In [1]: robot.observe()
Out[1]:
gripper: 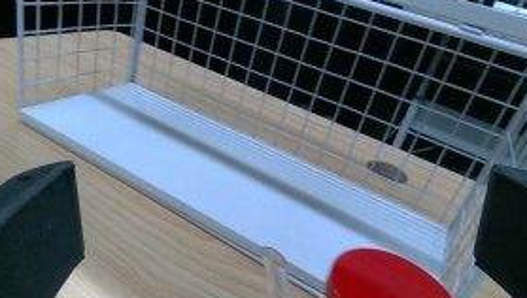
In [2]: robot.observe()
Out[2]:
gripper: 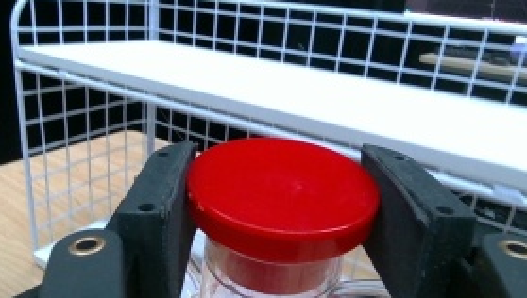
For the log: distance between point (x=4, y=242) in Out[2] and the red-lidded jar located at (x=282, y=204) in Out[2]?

42.7 centimeters

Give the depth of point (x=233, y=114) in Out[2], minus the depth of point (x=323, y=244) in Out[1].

-9.0 centimeters

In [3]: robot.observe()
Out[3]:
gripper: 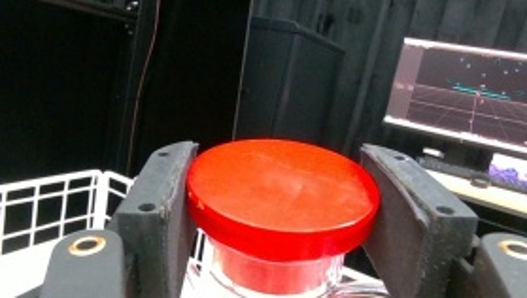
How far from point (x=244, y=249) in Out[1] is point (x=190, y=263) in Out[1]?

4.3 centimeters

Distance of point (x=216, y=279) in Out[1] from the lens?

27.9 centimeters

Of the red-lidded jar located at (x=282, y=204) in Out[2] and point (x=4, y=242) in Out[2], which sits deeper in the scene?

point (x=4, y=242) in Out[2]

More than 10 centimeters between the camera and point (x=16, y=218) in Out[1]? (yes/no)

no

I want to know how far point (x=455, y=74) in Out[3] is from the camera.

159.5 centimeters

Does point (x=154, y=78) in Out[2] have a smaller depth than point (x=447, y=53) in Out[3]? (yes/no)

yes

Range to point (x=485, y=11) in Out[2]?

159.5 centimeters

